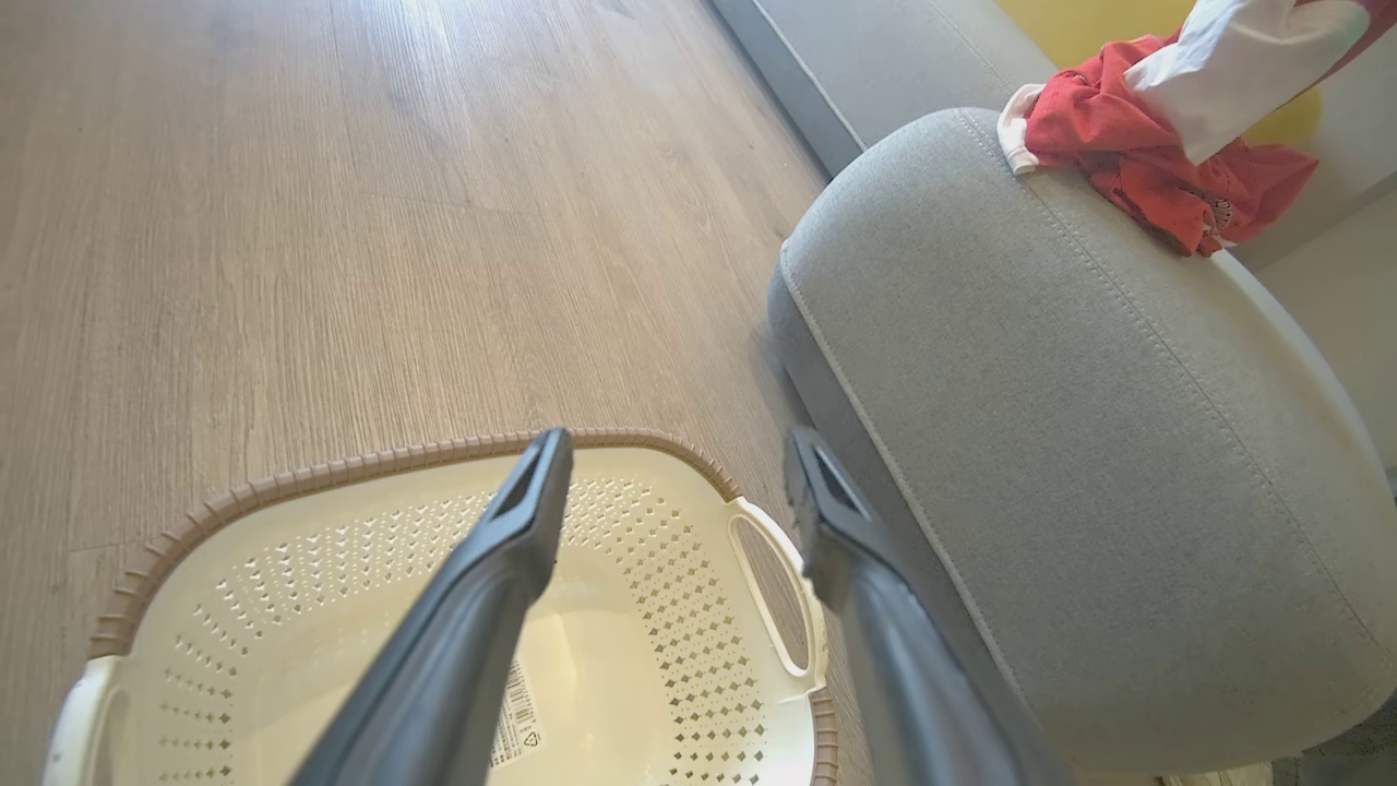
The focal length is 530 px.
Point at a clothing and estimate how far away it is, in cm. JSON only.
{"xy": [1146, 164], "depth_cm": 39.8}
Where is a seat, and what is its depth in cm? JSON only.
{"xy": [1091, 437], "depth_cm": 37.3}
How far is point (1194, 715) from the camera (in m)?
0.337
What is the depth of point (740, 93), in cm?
111.4
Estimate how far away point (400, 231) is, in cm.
51.2
